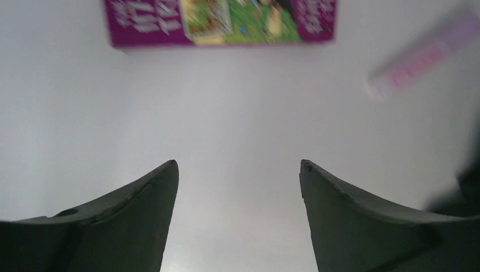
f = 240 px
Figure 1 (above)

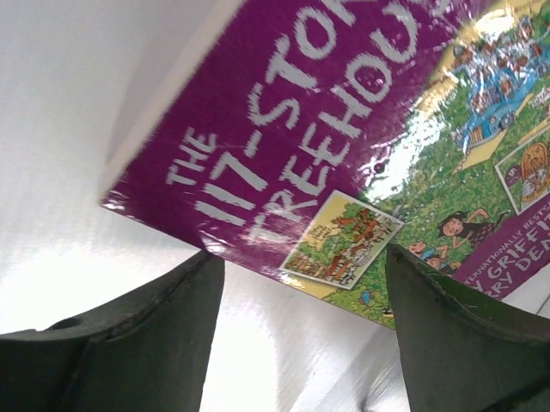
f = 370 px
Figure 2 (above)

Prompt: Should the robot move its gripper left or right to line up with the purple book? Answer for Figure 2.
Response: right

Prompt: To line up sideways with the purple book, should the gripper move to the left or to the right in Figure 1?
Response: left

